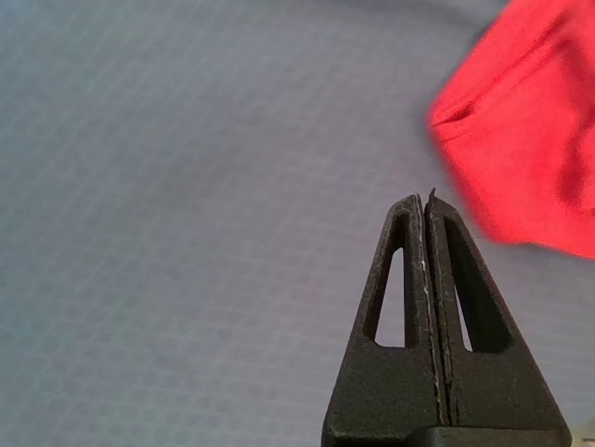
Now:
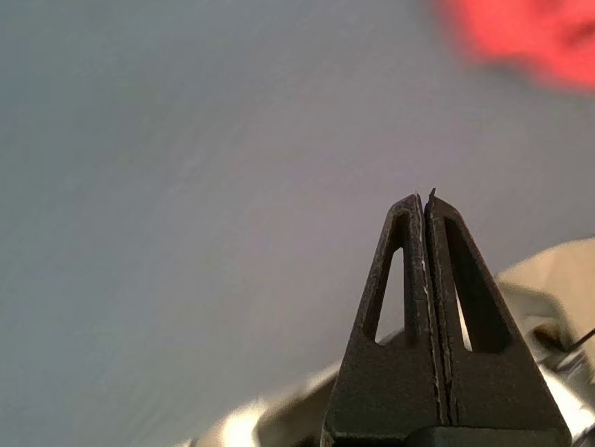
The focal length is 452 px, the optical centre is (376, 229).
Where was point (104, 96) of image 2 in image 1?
[113, 324]
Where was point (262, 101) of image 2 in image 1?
[269, 312]
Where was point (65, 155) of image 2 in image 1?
[72, 388]
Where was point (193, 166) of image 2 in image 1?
[197, 388]
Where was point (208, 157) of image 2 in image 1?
[212, 377]
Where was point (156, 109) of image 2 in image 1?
[162, 332]
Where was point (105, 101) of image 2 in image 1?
[113, 329]
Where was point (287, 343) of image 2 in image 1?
out of view
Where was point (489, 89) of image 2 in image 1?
[511, 278]
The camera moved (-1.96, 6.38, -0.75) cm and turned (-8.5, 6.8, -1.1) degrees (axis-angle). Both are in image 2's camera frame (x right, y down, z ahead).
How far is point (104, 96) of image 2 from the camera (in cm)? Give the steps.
In image 1: (113, 324)
Lens distortion: small
Corrected for the turn = (113, 324) rotated by (8.5, -6.8, 1.1) degrees = (41, 255)
Parallax in y = 255 − 96 = 159 px
Pixels from centre = 255 − 229 = 26 px
Depth = (focal length × move down − pixels from centre × move ahead) ÷ parallax = (452 × 6.38 − 26 × (-0.75)) ÷ 159 = (2883.76 − (-19.5)) ÷ 159 = 2903.26 ÷ 159 = 18.3 cm
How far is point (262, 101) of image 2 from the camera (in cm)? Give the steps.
In image 1: (269, 312)
Lens distortion: small
Corrected for the turn = (269, 312) rotated by (8.5, -6.8, 1.1) degrees = (212, 243)
Parallax in y = 243 − 101 = 142 px
Pixels from centre = 243 − 229 = 14 px
Depth = (focal length × move down − pixels from centre × move ahead) ÷ parallax = (452 × 6.38 − 14 × (-0.75)) ÷ 142 = (2883.76 − (-10.5)) ÷ 142 = 2894.26 ÷ 142 = 20.4 cm
